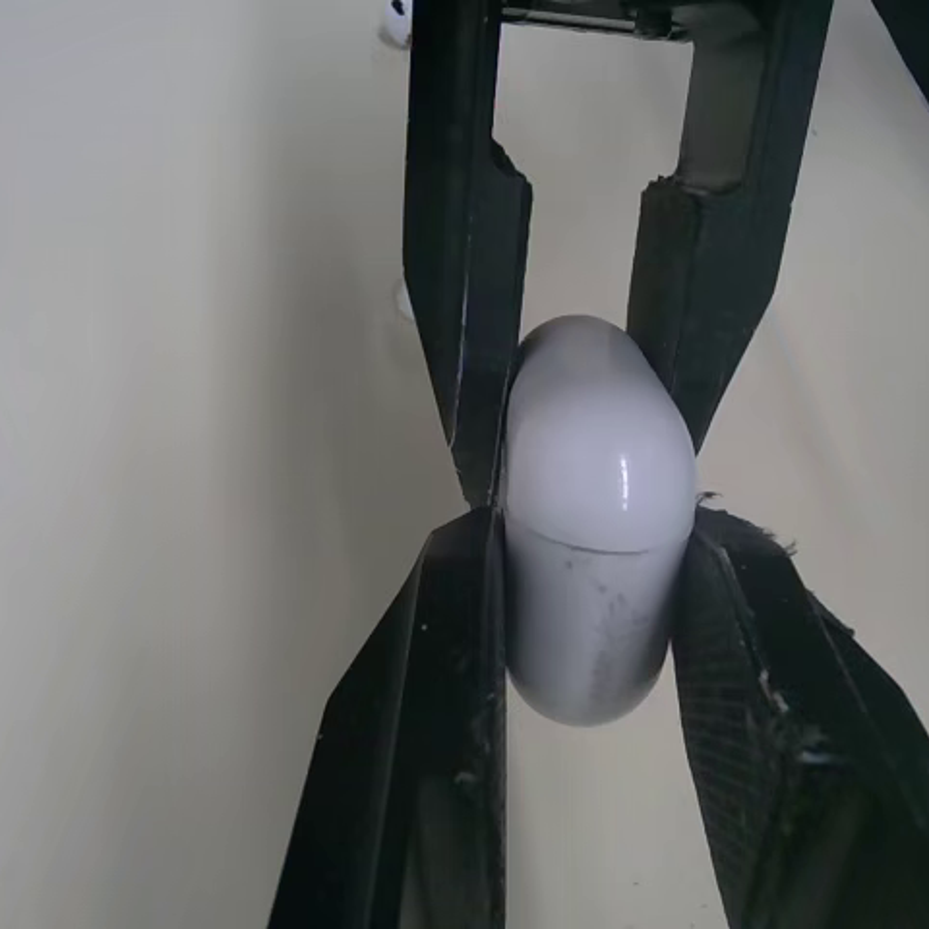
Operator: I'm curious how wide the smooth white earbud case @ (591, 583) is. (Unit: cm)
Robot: 1.9 centimetres.
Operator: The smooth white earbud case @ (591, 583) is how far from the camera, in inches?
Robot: 3.0 inches.
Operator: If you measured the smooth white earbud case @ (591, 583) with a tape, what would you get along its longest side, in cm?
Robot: 4.7 centimetres.
